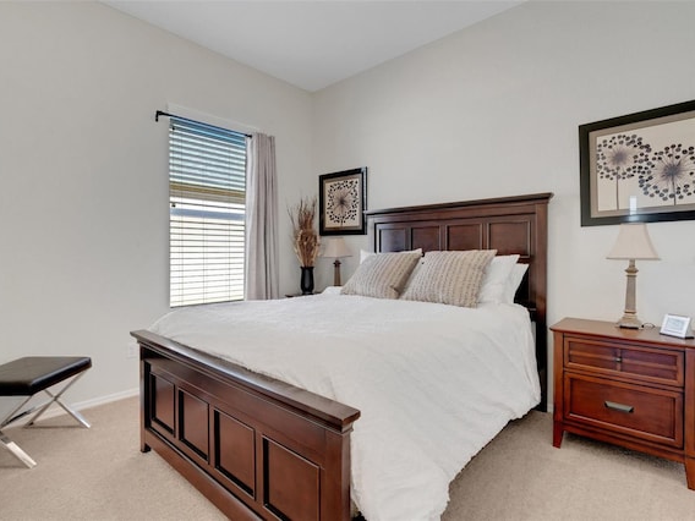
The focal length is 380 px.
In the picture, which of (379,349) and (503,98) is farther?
(503,98)

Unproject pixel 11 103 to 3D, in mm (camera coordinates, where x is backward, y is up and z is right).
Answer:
(-2455, 1024, -2189)

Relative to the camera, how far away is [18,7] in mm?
2476

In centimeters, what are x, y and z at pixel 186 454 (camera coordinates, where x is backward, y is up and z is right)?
(-181, -93, -77)

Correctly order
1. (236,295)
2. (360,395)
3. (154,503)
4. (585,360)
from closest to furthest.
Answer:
(360,395)
(154,503)
(585,360)
(236,295)

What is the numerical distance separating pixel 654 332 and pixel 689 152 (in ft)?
3.53

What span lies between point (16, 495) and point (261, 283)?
232cm

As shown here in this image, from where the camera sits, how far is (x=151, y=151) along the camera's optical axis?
3.12 meters

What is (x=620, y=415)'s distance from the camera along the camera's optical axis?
201 cm

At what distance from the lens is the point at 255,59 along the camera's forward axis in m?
3.66

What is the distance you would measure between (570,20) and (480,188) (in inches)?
49.8

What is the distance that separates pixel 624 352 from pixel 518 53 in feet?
7.36

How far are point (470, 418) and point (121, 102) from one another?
10.7 feet

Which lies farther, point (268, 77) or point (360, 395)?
point (268, 77)

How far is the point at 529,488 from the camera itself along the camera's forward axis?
5.89ft

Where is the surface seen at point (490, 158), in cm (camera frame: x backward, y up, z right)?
(-303, 81, 113)

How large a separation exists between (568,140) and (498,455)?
2113mm

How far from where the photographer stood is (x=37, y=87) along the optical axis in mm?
2553

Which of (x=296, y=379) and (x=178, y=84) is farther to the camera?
(x=178, y=84)

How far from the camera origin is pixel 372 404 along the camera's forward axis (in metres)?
1.18

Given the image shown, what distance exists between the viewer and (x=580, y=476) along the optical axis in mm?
1898

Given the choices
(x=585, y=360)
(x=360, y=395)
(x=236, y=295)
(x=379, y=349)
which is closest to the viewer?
(x=360, y=395)

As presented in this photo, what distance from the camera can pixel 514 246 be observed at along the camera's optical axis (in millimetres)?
2818
